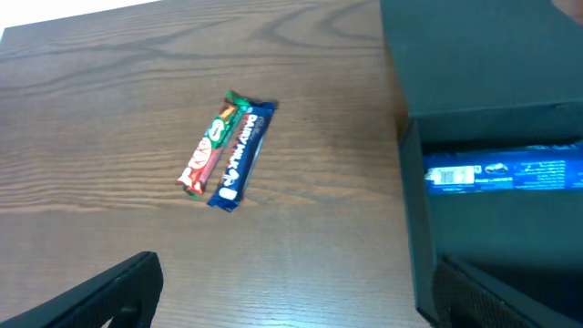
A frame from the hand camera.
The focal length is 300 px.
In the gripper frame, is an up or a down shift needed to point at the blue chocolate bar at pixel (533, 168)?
Go down.
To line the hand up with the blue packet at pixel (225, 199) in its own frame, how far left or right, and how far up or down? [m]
Go 0.081 m left and 0.120 m down.
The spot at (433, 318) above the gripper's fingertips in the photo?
No.
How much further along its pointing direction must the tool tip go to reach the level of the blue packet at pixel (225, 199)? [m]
Approx. 0.226 m.
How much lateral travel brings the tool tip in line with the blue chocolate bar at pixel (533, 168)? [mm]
It's 228 mm right.
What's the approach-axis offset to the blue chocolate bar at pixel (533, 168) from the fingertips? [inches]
Roughly 7.0 in ahead of the tips.
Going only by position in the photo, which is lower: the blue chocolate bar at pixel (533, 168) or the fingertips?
In the photo, the fingertips appear lower than the blue chocolate bar at pixel (533, 168).
